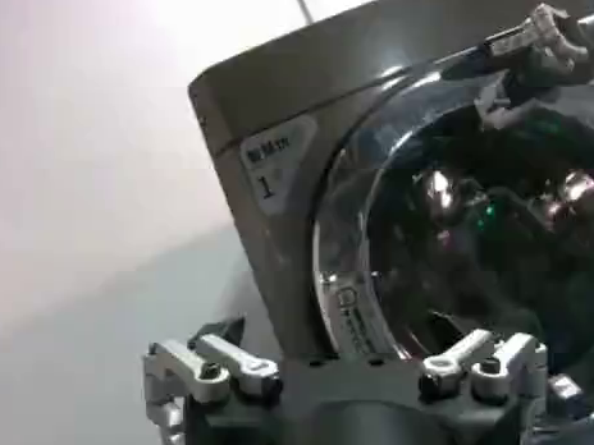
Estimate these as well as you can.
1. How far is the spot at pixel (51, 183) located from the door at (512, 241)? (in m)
That's roughly 1.333 metres.
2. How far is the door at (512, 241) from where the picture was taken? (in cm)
Around 58.7 centimetres.
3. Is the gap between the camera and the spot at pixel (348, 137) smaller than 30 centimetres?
No.
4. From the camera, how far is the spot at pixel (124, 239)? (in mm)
Approximately 1326 millimetres.
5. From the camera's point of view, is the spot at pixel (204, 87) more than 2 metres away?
No.
